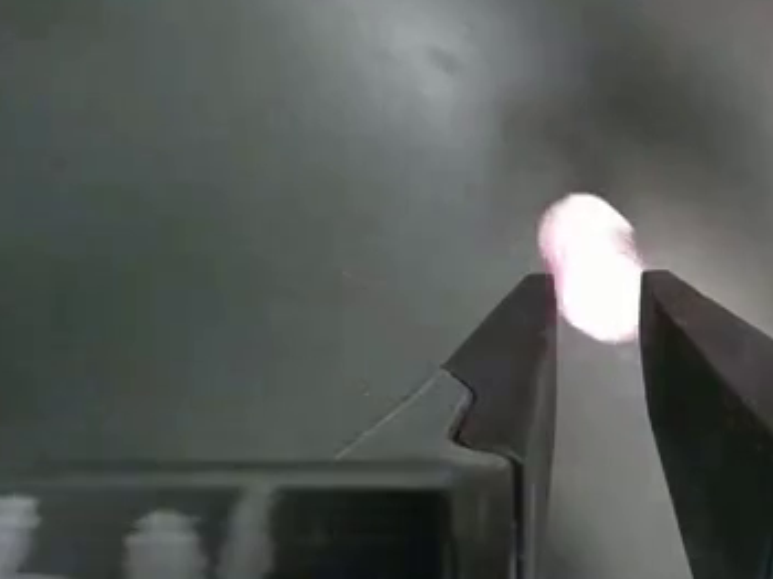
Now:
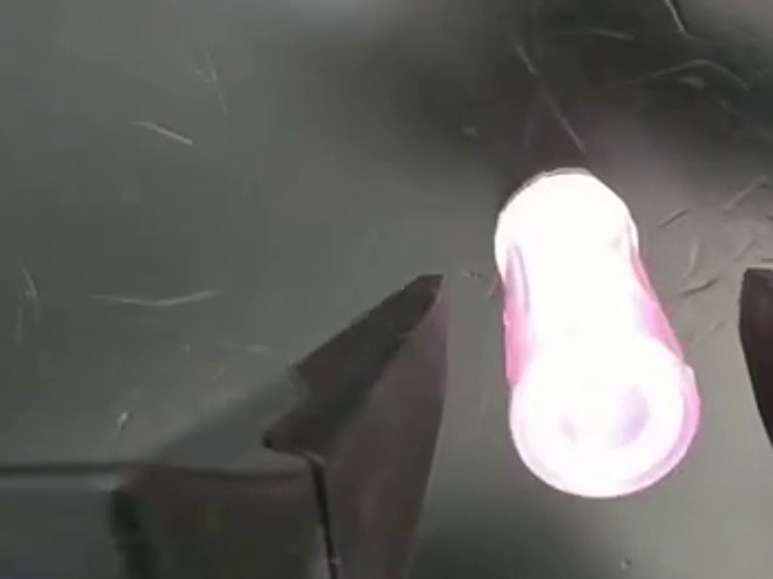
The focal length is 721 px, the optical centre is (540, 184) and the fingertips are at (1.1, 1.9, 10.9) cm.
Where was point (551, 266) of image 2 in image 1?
[576, 254]
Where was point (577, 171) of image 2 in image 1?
[591, 194]
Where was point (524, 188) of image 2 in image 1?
[558, 202]
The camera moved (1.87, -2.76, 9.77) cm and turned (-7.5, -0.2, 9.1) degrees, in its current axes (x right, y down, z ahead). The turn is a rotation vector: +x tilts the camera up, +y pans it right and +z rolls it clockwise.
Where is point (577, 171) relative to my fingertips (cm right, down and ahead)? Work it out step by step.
Same point in image 1: (591, 194)
Lens distortion: small
Corrected for the turn = (591, 194) rotated by (7.5, 0.2, -9.1) degrees = (587, 91)
Disparity in y = 91 - 171 = -80 px
Pixels from centre = 91 - 184 = -93 px
Depth = (focal length × move down - pixels from centre × move ahead) / disparity = (721 × (-2.76) - (-93) × 9.77) / (-80) = (-1989.96 - (-908.61)) / (-80) = -1081.35 / (-80) = 13.5 cm
Right of the camera = (x - centre x) × depth / focal length = (577 - 540) × 13.5 / 721 = 0.7 cm
Down from the camera = (y - centre y) × depth / focal length = (171 - 184) × 13.5 / 721 = -0.2 cm
Offset = (right, down, depth) - fingertips = (0.7, -0.2, 13.5) - (1.1, 1.9, 10.9) = (-0.4, -2.1, 2.6) cm
Between the fingers? no
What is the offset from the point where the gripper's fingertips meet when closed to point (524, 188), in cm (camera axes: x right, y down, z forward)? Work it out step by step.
Same point in image 1: (558, 202)
Lens distortion: small
Corrected for the turn = (558, 202) rotated by (7.5, 0.2, -9.1) degrees = (556, 104)
Disparity in y = 104 - 188 = -84 px
Pixels from centre = 104 - 184 = -80 px
Depth = (focal length × move down - pixels from centre × move ahead) / disparity = (721 × (-2.76) - (-80) × 9.77) / (-84) = (-1989.96 - (-781.6)) / (-84) = -1208.36 / (-84) = 14.4 cm
Right of the camera = (x - centre x) × depth / focal length = (524 - 540) × 14.4 / 721 = -0.3 cm
Down from the camera = (y - centre y) × depth / focal length = (188 - 184) × 14.4 / 721 = 0.1 cm
Offset = (right, down, depth) - fingertips = (-0.3, 0.1, 14.4) - (1.1, 1.9, 10.9) = (-1.4, -1.8, 3.5) cm
Between the fingers? no
